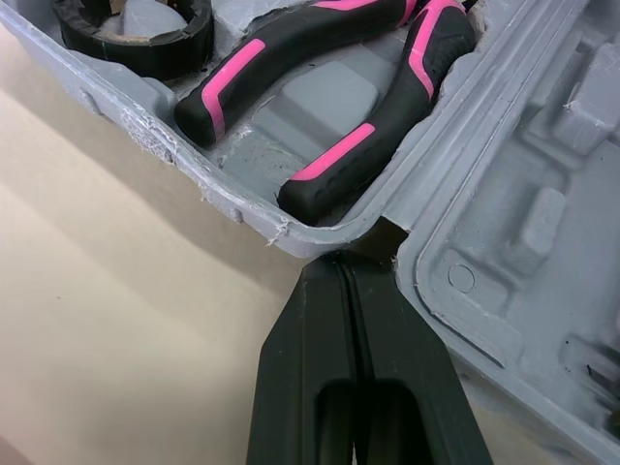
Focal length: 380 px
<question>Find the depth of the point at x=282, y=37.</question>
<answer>10.9 cm</answer>
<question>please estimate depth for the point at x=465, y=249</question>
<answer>9.9 cm</answer>
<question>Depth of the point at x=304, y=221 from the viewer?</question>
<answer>9.2 cm</answer>
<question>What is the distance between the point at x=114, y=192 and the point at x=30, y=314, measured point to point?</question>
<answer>3.6 cm</answer>
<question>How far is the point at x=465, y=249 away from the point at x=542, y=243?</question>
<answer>2.0 cm</answer>
